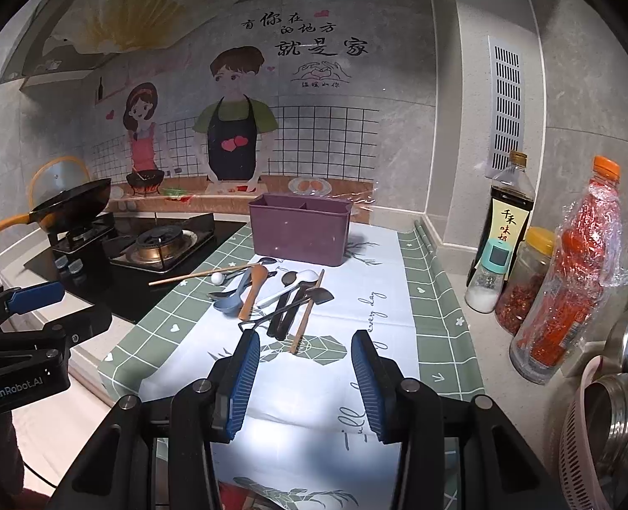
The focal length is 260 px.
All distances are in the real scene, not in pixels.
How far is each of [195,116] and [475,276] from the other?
2.690 ft

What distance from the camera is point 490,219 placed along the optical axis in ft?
1.20

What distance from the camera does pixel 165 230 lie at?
54.7 cm

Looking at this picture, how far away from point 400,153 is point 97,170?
3.909 ft

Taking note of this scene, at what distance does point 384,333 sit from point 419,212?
0.43 meters

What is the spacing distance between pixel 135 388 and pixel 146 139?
84.2 cm

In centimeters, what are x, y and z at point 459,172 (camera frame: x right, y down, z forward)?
(26.7, -15.5, 40.6)

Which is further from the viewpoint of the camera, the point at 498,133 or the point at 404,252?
the point at 404,252

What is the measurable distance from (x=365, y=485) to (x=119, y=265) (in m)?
0.58

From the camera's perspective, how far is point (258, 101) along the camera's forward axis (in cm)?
59.8

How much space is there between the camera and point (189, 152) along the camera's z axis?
70.0 cm

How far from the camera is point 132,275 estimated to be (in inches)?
16.39

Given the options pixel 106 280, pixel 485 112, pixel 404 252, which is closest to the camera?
pixel 485 112

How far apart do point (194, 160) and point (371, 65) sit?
581 mm

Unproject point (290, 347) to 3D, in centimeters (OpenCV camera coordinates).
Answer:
(-2.9, 11.3, 30.0)

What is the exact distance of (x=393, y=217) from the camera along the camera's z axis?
0.66 m

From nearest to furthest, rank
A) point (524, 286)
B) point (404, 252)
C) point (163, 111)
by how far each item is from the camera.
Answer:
1. point (524, 286)
2. point (404, 252)
3. point (163, 111)

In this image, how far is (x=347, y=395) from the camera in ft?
0.79

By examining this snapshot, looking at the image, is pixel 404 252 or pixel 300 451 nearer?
pixel 300 451

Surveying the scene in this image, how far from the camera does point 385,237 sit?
0.62 m

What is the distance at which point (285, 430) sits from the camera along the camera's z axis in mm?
185

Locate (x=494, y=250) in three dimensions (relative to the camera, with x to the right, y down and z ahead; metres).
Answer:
(0.277, -0.012, 0.326)

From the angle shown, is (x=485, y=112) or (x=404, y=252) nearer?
(x=485, y=112)
